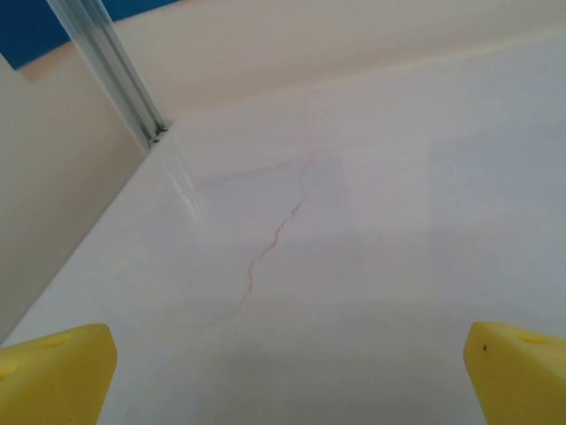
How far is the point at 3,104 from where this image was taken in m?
0.333

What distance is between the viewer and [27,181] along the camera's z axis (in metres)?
0.348

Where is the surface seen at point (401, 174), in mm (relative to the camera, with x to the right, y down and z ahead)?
(88, -28, 262)

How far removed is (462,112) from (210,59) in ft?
1.034

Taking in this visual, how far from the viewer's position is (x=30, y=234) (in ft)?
1.127

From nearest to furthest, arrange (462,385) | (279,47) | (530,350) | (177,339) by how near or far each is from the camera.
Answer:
(530,350) < (462,385) < (177,339) < (279,47)

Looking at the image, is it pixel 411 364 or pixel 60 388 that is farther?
pixel 411 364

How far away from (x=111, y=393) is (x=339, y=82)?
1.265 feet

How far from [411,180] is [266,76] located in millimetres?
282

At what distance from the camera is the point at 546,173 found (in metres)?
0.222

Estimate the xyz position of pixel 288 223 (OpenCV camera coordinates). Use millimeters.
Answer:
(4, 9, 256)

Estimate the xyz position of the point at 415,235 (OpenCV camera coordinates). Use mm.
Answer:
(81, 14, 215)

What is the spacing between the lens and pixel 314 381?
16.6 cm

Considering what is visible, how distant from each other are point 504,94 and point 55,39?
0.474 m

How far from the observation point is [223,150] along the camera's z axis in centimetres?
37.7

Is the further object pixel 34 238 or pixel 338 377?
pixel 34 238

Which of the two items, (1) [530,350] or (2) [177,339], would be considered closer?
(1) [530,350]

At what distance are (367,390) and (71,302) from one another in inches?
8.82

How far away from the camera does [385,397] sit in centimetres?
15.2

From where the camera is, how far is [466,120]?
289mm

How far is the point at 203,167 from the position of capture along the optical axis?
14.19 inches

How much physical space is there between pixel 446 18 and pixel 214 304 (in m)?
0.394

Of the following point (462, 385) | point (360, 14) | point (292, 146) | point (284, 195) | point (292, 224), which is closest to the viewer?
point (462, 385)
